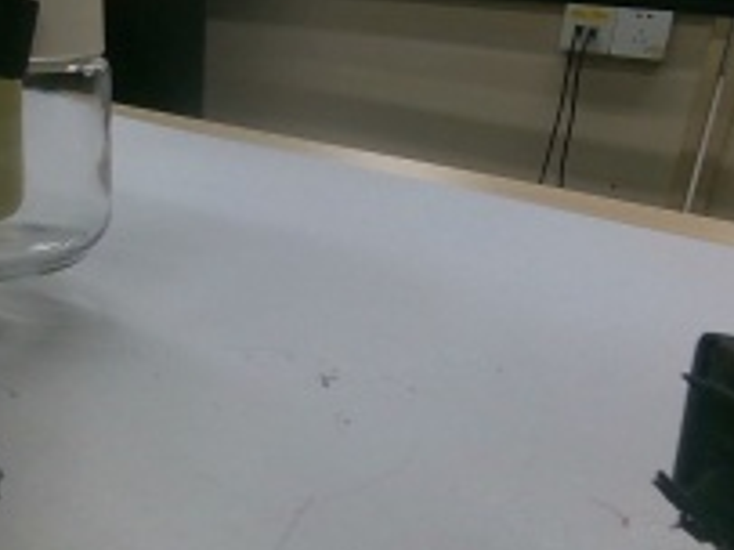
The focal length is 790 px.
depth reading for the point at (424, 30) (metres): 1.576
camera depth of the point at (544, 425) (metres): 0.259
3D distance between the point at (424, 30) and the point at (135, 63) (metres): 0.574
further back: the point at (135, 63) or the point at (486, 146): point at (486, 146)
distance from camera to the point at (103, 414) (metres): 0.244
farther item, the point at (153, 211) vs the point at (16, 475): point at (153, 211)
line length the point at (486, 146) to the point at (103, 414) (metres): 1.434
